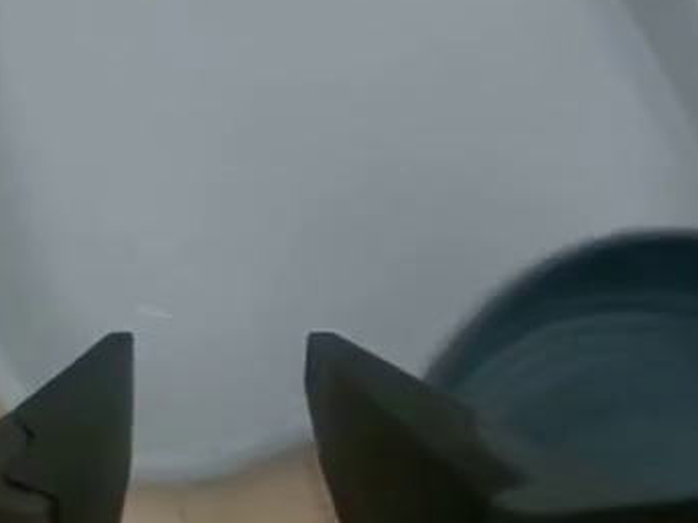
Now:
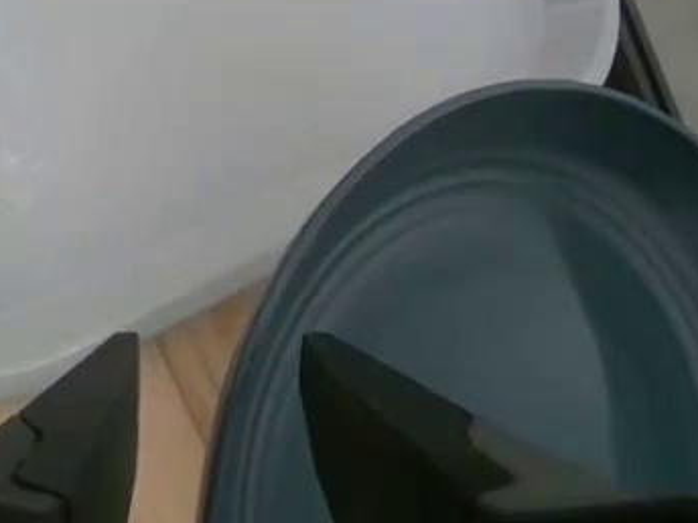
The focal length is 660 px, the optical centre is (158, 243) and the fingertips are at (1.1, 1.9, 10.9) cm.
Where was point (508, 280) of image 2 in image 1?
[658, 417]
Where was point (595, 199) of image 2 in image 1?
out of view
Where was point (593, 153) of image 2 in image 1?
out of view
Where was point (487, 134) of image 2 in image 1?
[630, 274]
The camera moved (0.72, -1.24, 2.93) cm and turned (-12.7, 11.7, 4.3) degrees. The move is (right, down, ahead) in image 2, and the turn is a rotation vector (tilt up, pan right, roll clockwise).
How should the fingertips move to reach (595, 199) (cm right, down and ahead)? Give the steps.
In image 1: out of view, so can't triangulate
Estimated depth ≈ 16.8 cm
Right of the camera ≈ 11.3 cm
Down from the camera ≈ -1.1 cm
From the fingertips = (right, down, depth) - fingertips = (11.3, -1.1, 16.8) - (1.1, 1.9, 10.9) = (10.2, -3.0, 5.9) cm
Between the fingers? no
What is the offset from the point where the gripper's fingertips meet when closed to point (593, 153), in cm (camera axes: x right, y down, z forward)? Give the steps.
In image 1: out of view, so can't triangulate
Estimated depth ≈ 16.3 cm
Right of the camera ≈ 10.9 cm
Down from the camera ≈ -2.3 cm
From the fingertips = (right, down, depth) - fingertips = (10.9, -2.3, 16.3) - (1.1, 1.9, 10.9) = (9.8, -4.2, 5.4) cm
Between the fingers? no
